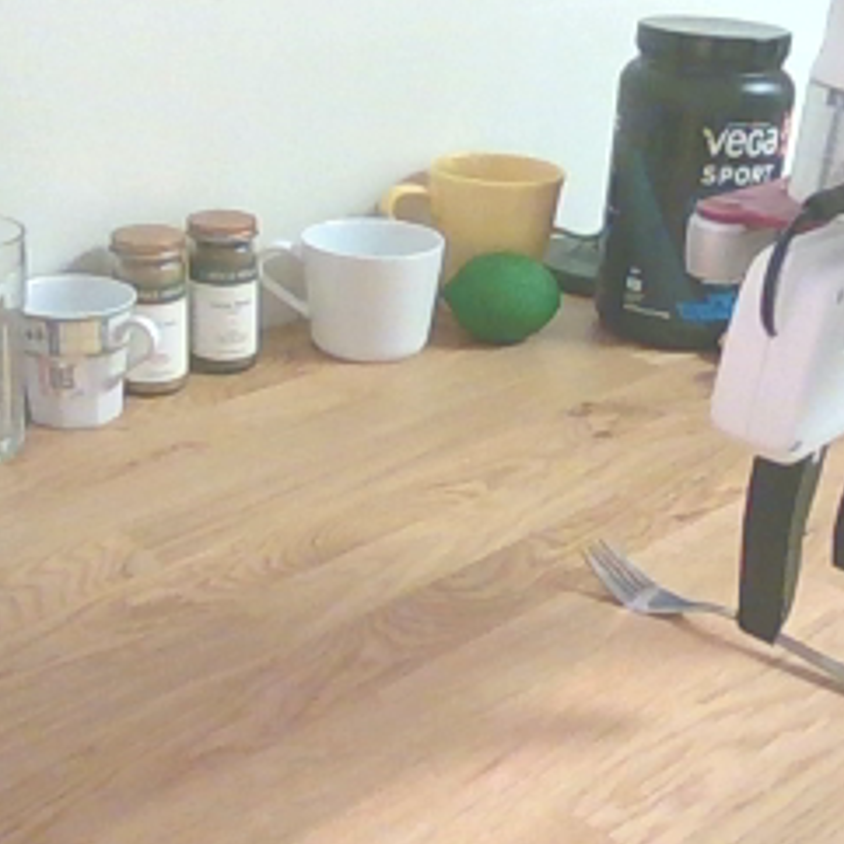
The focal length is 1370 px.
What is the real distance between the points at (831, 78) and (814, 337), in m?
0.10
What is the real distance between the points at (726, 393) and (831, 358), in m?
0.04
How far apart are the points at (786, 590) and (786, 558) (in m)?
0.01
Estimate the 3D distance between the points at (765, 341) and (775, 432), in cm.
3.3
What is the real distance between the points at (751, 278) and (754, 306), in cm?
1.0
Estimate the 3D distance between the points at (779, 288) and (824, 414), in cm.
5.9
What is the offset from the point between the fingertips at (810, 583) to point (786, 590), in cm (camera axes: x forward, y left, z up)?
-4.9, 2.6, 0.2
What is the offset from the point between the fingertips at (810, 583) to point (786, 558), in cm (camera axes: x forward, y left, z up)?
-5.6, 2.8, 1.5
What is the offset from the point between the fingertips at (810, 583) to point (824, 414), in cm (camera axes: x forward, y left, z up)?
-10.5, 2.8, 7.3
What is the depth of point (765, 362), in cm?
49.2
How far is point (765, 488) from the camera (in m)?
0.55
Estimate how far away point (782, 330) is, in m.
0.49
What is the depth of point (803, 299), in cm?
48.1
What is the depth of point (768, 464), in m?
0.55
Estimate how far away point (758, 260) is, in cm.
49.3
